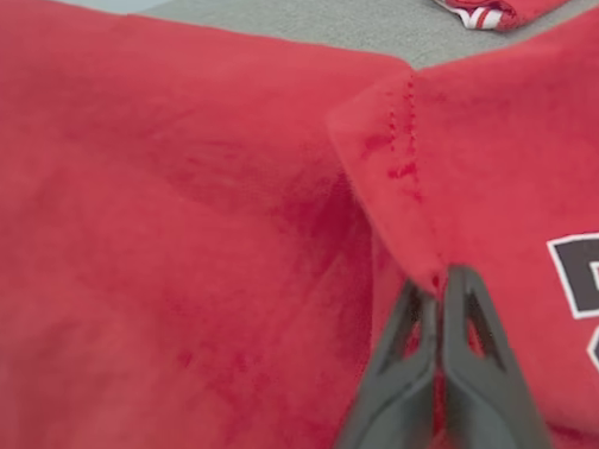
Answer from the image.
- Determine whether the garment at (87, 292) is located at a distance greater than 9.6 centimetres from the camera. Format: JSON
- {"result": true}
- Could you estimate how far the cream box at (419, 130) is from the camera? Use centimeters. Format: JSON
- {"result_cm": null}
